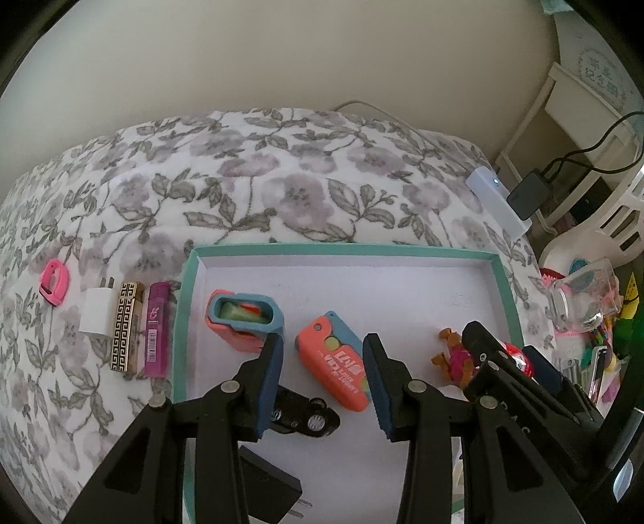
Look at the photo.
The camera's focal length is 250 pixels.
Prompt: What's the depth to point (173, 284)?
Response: Point (173, 284) is at a depth of 192 mm.

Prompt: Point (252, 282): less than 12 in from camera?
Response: yes

